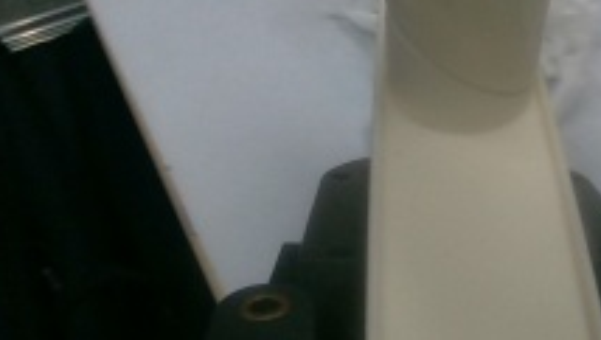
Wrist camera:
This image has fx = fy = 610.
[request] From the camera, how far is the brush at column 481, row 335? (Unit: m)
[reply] Maybe 0.071 meters.
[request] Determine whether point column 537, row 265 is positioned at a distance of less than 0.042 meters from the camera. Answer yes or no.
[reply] No.
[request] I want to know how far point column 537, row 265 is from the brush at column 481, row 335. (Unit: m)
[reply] It comes to 0.013 meters.
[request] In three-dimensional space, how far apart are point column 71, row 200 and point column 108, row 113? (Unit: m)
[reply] Looks like 0.052 meters.
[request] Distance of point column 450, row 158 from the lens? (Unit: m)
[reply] About 0.090 meters from the camera.
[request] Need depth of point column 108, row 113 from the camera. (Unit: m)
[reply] The depth is 0.301 meters.
